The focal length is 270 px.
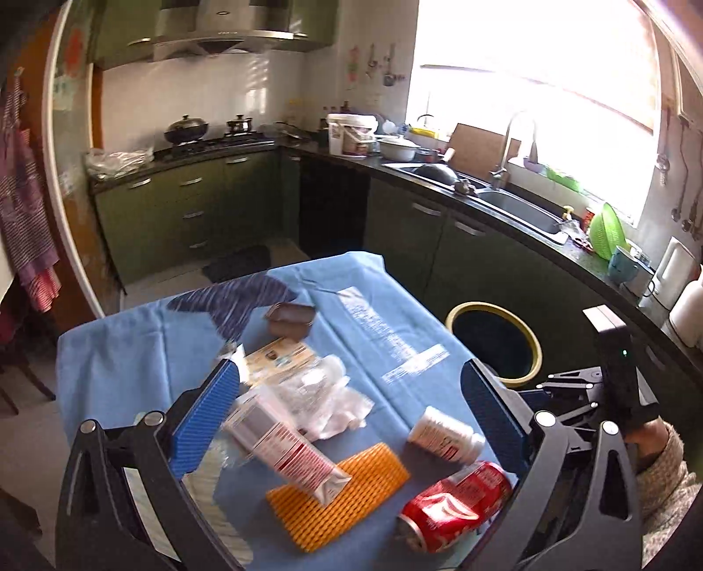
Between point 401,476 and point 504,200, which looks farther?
point 504,200

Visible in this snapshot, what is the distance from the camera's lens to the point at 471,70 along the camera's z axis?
1.008 meters

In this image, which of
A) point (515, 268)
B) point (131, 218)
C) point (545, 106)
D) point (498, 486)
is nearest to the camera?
point (498, 486)

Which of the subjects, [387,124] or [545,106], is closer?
[545,106]

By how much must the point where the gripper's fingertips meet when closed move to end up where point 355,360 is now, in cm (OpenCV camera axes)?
(0.9, 6.8, 23.8)

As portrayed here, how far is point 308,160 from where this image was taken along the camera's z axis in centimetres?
139.2

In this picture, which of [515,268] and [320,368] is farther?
[515,268]

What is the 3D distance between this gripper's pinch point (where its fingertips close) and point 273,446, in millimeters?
115

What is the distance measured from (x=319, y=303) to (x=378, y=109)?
1.629 metres

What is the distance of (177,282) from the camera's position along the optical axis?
1.559 metres

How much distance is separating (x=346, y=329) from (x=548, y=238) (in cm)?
68.0

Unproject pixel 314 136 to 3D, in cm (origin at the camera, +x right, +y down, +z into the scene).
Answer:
(-26.4, -115.0, 182.7)

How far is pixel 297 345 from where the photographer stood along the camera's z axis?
36.0cm

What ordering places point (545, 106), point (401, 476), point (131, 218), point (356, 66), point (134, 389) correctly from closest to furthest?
point (401, 476) → point (134, 389) → point (545, 106) → point (131, 218) → point (356, 66)

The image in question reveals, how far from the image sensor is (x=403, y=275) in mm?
1132

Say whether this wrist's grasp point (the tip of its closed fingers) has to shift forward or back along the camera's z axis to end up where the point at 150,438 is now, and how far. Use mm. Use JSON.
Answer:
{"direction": "back", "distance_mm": 78}

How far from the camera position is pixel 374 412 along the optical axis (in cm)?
30.4

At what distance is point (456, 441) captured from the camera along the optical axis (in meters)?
0.233

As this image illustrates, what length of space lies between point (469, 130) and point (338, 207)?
0.830 m

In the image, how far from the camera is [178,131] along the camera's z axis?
1.226 m

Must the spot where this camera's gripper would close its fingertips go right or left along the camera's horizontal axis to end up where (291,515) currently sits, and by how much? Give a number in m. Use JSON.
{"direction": "left", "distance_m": 0.055}

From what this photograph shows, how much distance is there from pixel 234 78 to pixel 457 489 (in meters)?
2.435

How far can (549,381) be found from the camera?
23.2 cm

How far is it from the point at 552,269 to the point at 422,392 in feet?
1.938

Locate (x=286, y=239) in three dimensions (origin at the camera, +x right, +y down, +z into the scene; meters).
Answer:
(-0.476, -0.365, 2.011)

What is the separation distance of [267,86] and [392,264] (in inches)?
72.43

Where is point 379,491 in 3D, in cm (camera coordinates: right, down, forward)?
(3.1, 20.3, 21.1)
